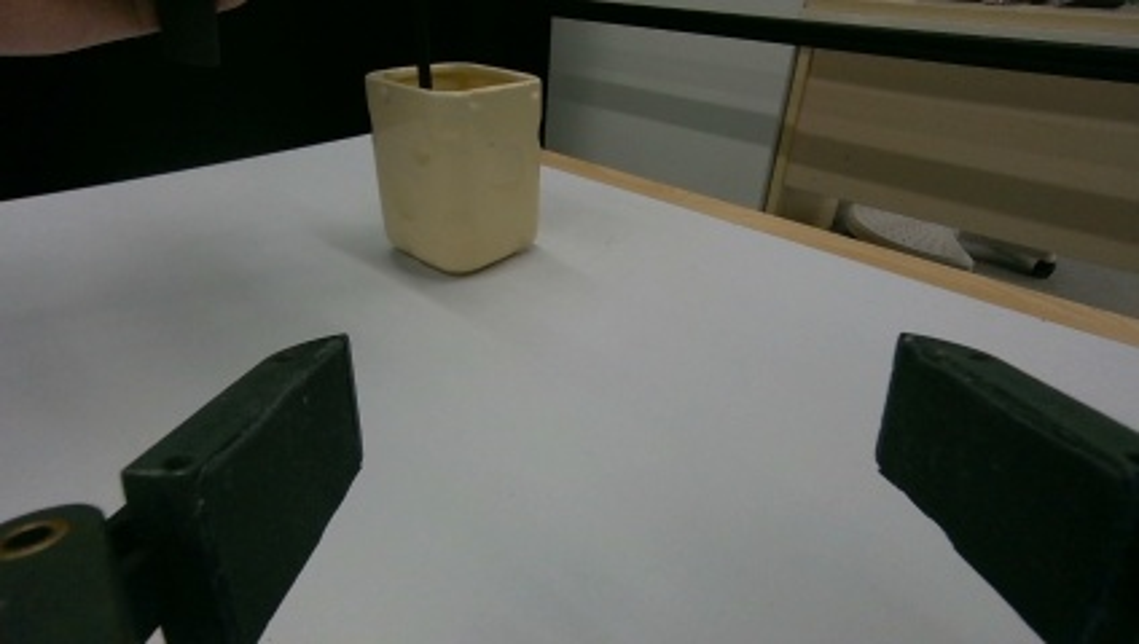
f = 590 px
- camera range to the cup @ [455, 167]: 32.0 centimeters.
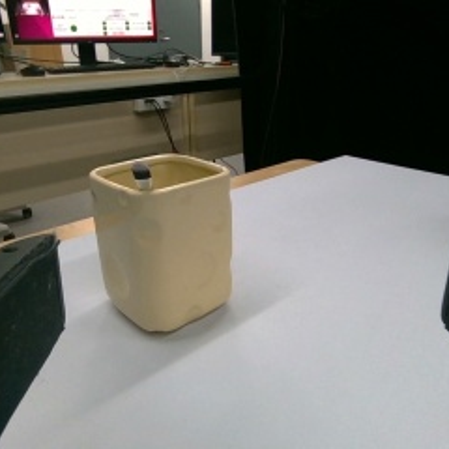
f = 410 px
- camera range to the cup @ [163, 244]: 26.0 centimeters.
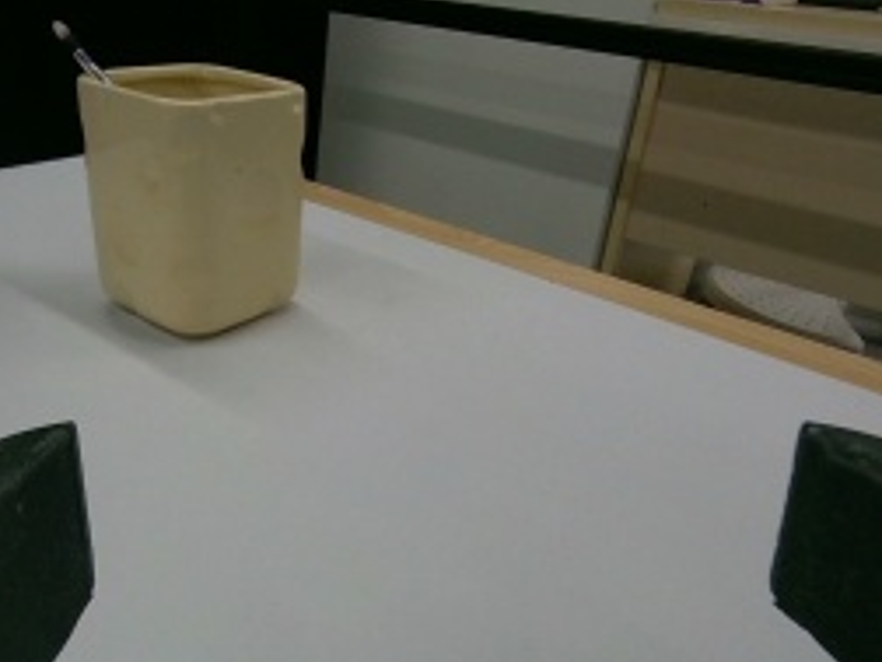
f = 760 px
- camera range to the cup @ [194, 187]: 32.1 centimeters.
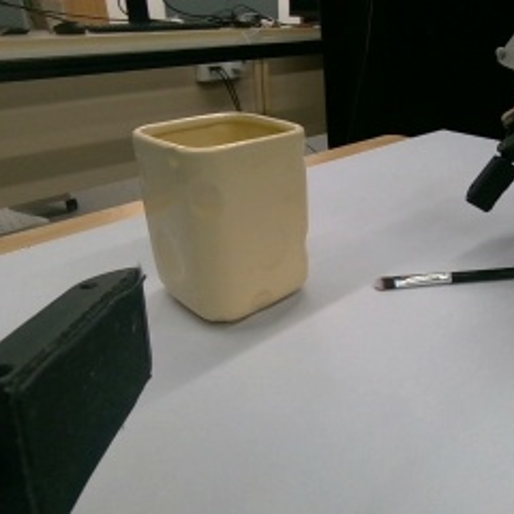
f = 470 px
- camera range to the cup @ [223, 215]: 25.0 centimeters.
